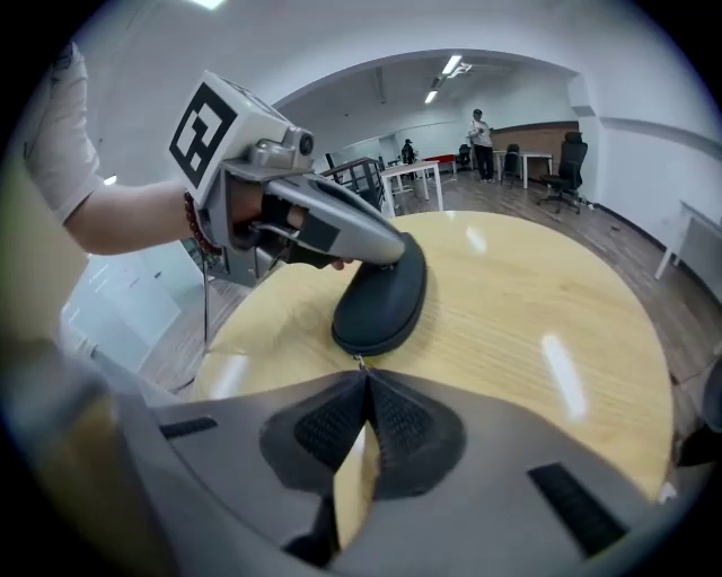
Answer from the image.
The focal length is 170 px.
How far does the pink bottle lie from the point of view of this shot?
The camera can't see the pink bottle from here.
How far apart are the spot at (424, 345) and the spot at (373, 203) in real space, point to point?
241.7 cm
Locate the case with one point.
(381, 296)
